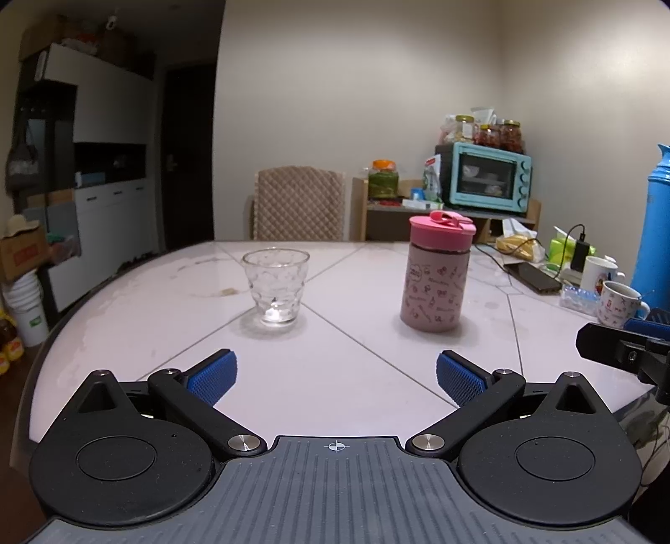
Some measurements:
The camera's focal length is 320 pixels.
**If this photo is mirrored horizontally, which side of the pink Hello Kitty bottle at (440,239) will the white mug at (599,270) be on, left or right?**
left

**When pixel columns are numbered from the left, which object has the smaller column index, the pink Hello Kitty bottle at (440,239) or the white mug?**
the pink Hello Kitty bottle

**Leaving out the nearer of the pink Hello Kitty bottle at (440,239) and the black phone to the camera, is the pink Hello Kitty bottle at (440,239) the one left?**
no

**If this photo were printed mirror-reversed across a two-page spread, which page would the black phone be on, left or right?**
left

